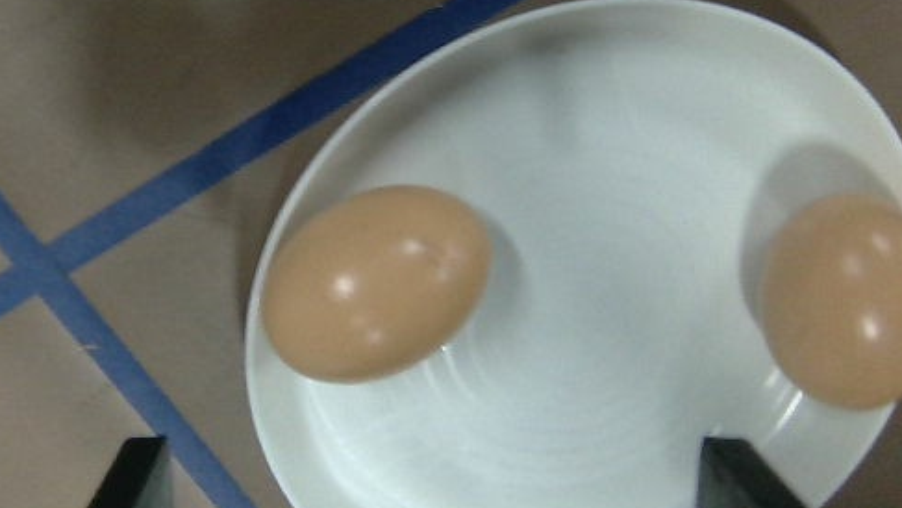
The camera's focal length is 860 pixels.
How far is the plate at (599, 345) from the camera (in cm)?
22.1
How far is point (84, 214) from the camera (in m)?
0.217
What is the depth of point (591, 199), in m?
0.225
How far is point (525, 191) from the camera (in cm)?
22.3
